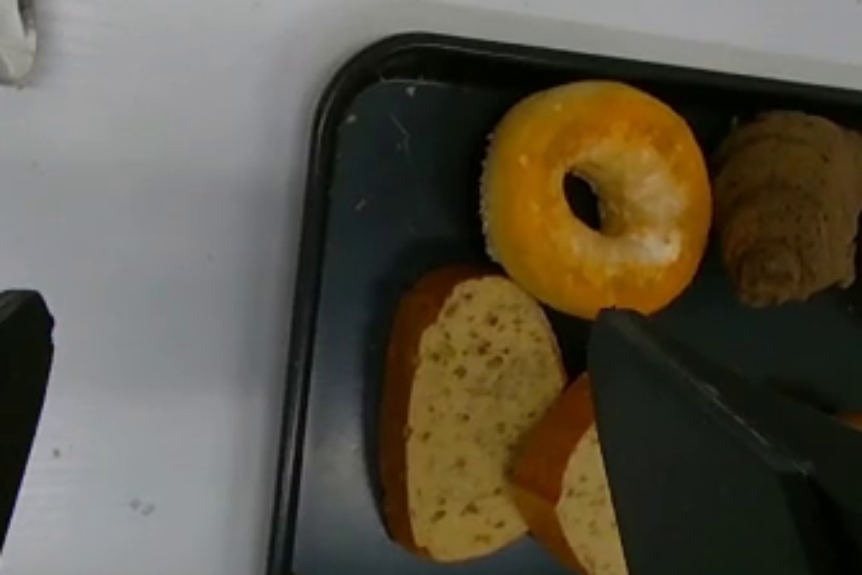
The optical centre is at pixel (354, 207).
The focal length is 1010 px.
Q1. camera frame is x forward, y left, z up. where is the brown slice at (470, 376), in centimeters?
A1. 36.8, -4.2, -6.2

